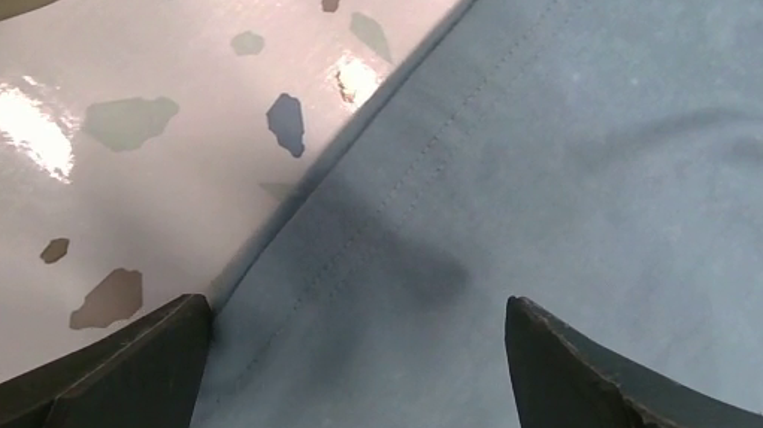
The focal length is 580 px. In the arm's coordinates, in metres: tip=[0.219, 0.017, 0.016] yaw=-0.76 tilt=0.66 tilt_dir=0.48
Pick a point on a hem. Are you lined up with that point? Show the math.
Hem: at (330, 221)
Going straight down, the gripper lands at: (345, 292)
Error right in the picture ≈ -0.004 m
Error up in the picture ≈ 0.021 m
Picture right, in the arm's axes = (cos(yaw), sin(yaw)) = (cos(-0.76), sin(-0.76)) = (0.725, -0.689)
Picture up, in the arm's axes = (-sin(yaw), cos(yaw)) = (0.689, 0.725)
Move = error right · picture right + error up · picture up = -0.004 · (0.725, -0.689) + 0.021 · (0.689, 0.725) = (0.012, 0.018) m
Goal = tip + move = (0.219, 0.017) + (0.012, 0.018) = (0.231, 0.035) m
Length of the move = √(0.012² + 0.018²) = 0.022 m
Lined up (within 0.02 m)? 0.022 ≥ 0.02, so no
